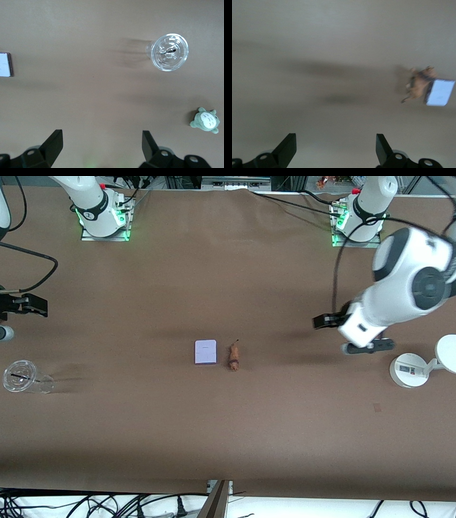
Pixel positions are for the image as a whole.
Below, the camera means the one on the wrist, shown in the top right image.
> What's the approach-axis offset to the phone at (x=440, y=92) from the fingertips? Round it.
27 centimeters
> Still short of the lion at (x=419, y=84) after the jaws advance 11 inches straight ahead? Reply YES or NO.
NO
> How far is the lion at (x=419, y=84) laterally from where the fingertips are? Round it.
right 22 centimeters
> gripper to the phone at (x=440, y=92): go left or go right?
right
